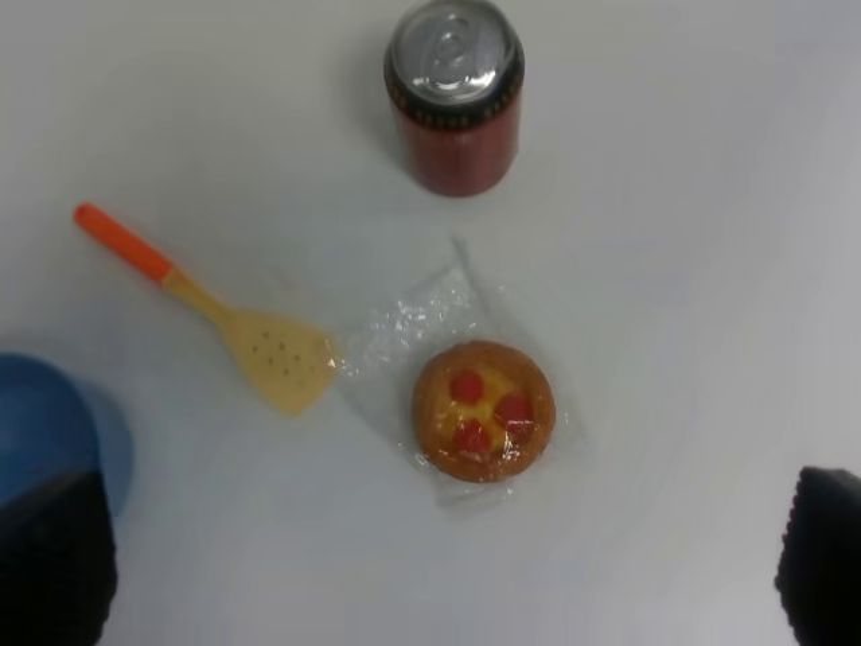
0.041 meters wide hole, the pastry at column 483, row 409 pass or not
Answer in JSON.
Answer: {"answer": false}
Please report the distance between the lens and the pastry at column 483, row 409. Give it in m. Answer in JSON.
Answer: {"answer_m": 0.411}
